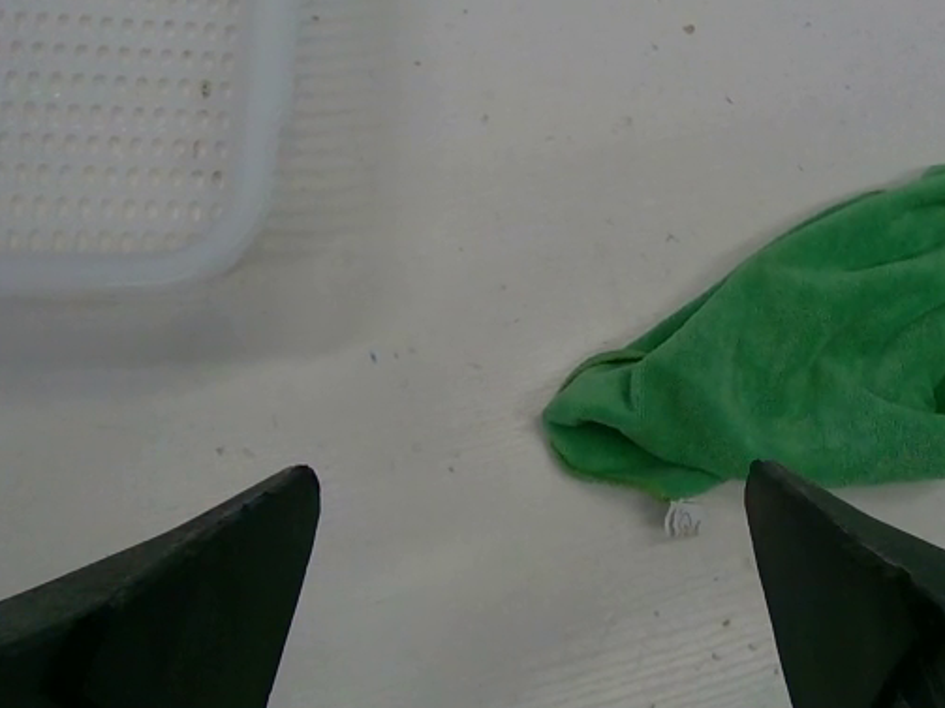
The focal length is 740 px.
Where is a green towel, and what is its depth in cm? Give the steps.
Position in the image: (855, 355)
Edge pixels: (835, 209), (889, 479)
Size in the image = √((889 - 835)² + (479 - 209)²) = 275 px
True size ≈ 13.1 cm
Distance from the camera = focal length × true size / size in the image = 740 × 13.1 / 275 = 35.3 cm
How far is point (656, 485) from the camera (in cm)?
33.3
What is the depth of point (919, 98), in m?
0.417
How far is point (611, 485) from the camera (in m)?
0.343
